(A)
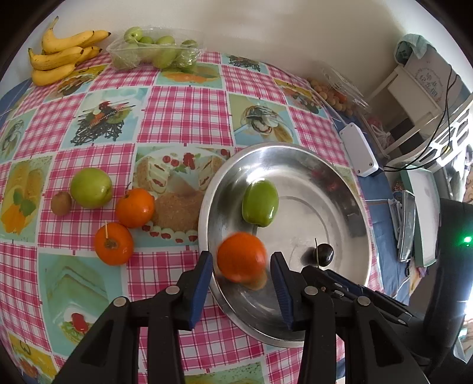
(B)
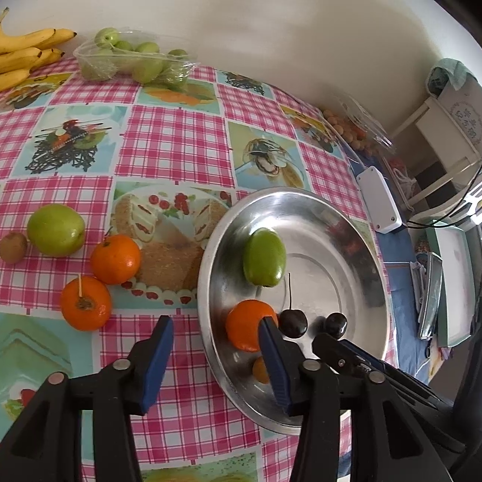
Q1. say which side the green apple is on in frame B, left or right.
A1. Left

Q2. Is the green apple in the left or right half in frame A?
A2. Left

